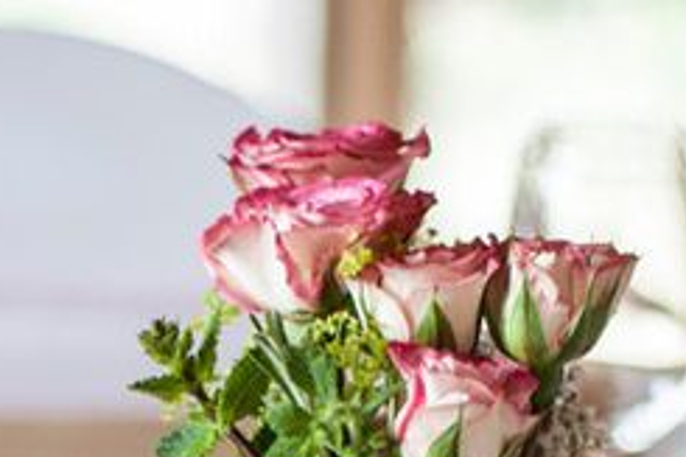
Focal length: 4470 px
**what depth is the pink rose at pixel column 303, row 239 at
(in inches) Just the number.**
40.1

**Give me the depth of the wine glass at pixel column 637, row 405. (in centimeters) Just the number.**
140.6

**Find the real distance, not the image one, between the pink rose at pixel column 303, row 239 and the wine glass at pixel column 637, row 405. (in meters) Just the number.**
0.410

